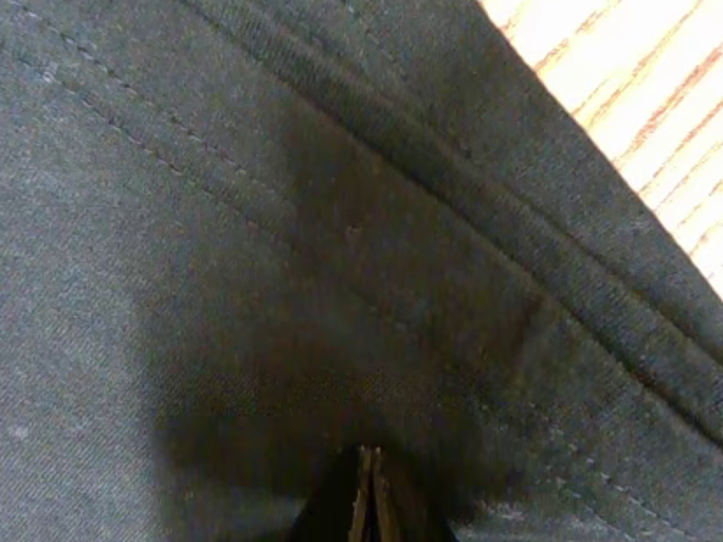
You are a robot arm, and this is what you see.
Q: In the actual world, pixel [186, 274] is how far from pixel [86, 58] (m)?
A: Roughly 0.03 m in a straight line.
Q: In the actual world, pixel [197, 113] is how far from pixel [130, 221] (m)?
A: Roughly 0.02 m in a straight line.
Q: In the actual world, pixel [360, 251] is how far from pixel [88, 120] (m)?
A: Roughly 0.04 m in a straight line.
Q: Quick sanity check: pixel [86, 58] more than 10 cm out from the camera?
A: no
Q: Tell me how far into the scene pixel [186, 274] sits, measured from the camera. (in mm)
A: It's about 86 mm away.
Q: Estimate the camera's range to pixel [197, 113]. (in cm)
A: About 8 cm from the camera.
